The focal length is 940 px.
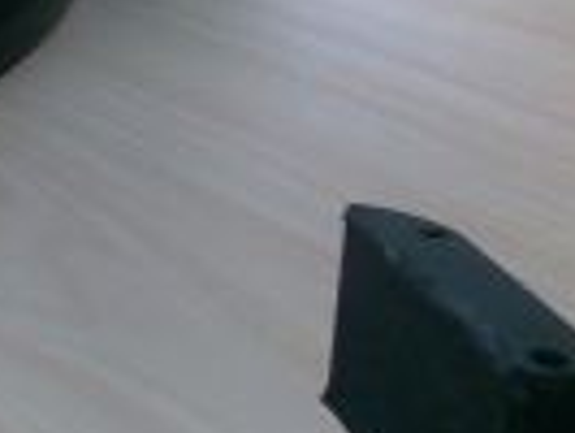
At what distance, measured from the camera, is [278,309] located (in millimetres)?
238

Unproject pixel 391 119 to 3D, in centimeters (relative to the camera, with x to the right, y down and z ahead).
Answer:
(2.8, -2.8, 28.9)

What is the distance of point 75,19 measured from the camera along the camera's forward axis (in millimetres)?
330

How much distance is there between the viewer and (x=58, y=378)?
0.222m

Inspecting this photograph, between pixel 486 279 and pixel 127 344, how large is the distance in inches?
5.98

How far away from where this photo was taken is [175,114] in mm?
291

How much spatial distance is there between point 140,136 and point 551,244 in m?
0.116

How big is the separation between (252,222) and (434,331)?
0.565ft

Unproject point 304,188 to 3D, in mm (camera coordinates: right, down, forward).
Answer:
(3, -8, 269)

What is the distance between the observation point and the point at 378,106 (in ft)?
0.961

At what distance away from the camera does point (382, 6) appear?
329 millimetres

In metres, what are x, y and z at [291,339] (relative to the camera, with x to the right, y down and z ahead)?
(0.000, 0.029, 0.232)

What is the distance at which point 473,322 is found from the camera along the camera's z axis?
0.274 feet

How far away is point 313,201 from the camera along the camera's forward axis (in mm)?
265

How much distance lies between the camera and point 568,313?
0.785ft

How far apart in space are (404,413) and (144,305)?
15.2cm
